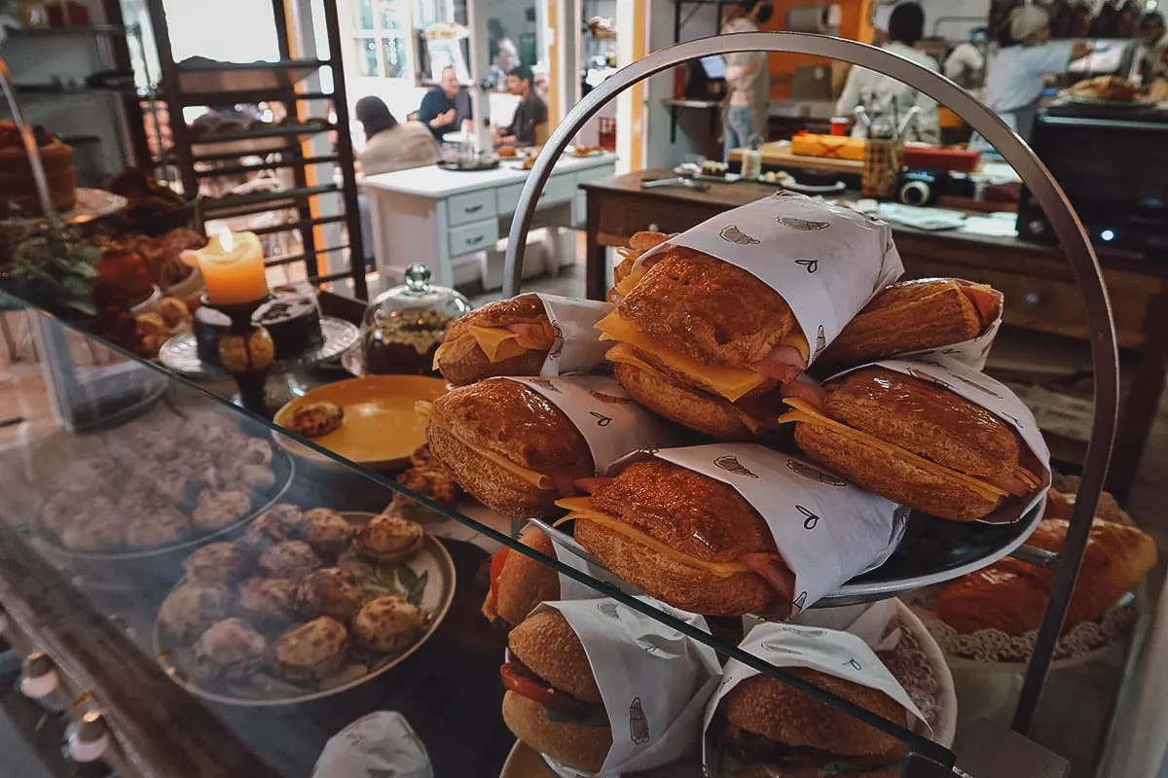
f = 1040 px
<question>From the camera, how far is pixel 35,477 (metres)? Tell me briefly.</question>
<answer>The camera sees pixel 35,477 at a depth of 1.118 meters.</answer>
<question>Can you tell how far the slice of cheddar cheese near 889,448 is from the camera (metres)? Answer in a sentence.</question>
<answer>The scene depth at the slice of cheddar cheese near 889,448 is 0.501 meters.</answer>
<question>At what distance from the camera does the sandwich bun near 683,542 appear (metres)? Answer in a sentence.</question>
<answer>The sandwich bun near 683,542 has a depth from the camera of 0.478 meters.</answer>
